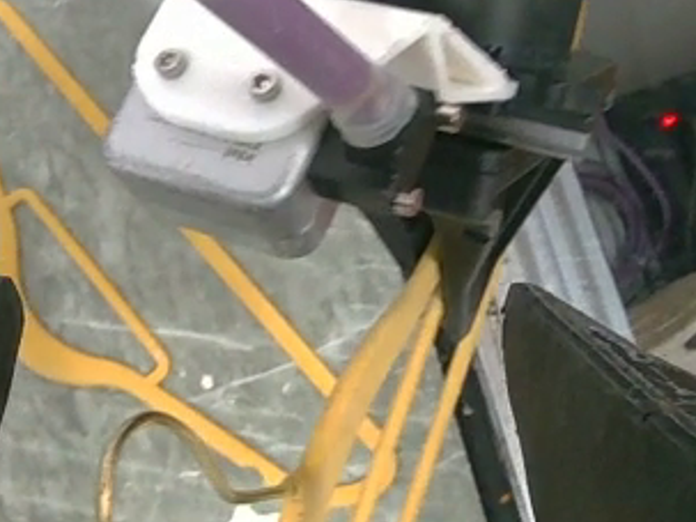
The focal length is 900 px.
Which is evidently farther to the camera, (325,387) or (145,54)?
(325,387)

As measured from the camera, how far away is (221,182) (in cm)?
15.7

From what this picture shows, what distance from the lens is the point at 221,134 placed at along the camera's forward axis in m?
0.158

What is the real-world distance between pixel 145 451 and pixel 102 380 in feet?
0.161

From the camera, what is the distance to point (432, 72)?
0.562ft

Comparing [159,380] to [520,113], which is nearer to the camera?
[520,113]

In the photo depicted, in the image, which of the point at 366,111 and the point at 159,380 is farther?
the point at 159,380

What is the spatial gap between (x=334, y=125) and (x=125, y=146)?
0.040 meters

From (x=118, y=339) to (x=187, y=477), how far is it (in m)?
0.091

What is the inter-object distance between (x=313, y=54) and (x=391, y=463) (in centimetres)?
40.9

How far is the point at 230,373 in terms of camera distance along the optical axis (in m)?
0.532

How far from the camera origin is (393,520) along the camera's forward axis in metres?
0.514

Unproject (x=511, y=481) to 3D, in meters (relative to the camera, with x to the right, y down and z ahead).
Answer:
(0.091, 0.124, 0.524)

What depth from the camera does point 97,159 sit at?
22.14 inches

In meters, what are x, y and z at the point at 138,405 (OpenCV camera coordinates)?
(-0.123, 0.084, 0.528)

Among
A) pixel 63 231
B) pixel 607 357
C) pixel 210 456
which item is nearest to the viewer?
pixel 607 357

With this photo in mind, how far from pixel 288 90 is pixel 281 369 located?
0.389 m

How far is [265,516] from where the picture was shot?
1.688ft

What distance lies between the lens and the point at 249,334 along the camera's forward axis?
53.7cm

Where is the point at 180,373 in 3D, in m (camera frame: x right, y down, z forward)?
(-0.099, 0.066, 0.532)

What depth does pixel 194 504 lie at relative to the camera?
51.6 centimetres

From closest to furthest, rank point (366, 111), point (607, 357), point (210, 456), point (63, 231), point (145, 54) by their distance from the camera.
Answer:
1. point (607, 357)
2. point (366, 111)
3. point (145, 54)
4. point (210, 456)
5. point (63, 231)

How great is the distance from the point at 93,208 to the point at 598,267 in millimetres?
310
